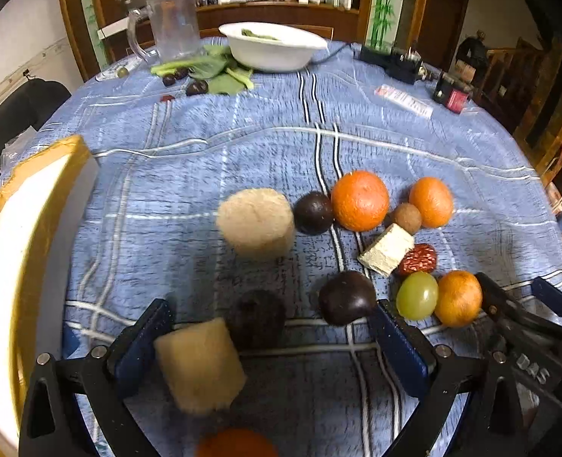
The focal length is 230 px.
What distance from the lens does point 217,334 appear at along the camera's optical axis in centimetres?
8.4

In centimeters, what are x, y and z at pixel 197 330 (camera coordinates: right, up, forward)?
(-3.3, -4.1, 8.3)

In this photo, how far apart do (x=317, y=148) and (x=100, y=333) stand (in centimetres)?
18.9

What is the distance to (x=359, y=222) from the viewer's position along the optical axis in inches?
4.91

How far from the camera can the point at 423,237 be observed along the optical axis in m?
0.140

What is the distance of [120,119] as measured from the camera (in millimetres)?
186

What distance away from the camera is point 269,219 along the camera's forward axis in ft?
0.364

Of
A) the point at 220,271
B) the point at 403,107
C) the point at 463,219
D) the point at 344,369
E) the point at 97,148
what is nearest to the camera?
the point at 344,369

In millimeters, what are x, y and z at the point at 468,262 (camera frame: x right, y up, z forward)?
(139, -24, 130)

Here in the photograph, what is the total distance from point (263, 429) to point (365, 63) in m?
0.500

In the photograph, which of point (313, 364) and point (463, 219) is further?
point (463, 219)

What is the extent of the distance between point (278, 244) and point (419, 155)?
17.2 centimetres

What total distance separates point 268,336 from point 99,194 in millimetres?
166

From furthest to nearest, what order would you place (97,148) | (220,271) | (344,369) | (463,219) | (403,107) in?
1. (403,107)
2. (97,148)
3. (463,219)
4. (220,271)
5. (344,369)

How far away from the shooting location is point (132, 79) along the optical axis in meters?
0.286

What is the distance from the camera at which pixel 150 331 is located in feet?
0.263

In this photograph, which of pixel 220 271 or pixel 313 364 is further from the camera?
pixel 220 271

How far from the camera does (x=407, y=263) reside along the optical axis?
0.114 metres

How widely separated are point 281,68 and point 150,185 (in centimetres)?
23.2

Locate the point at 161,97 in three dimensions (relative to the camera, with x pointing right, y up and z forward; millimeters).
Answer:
(-138, 155, 216)

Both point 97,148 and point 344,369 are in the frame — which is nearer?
point 344,369

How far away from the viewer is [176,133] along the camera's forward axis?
0.597 feet

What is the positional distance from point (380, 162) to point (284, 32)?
28.4 cm
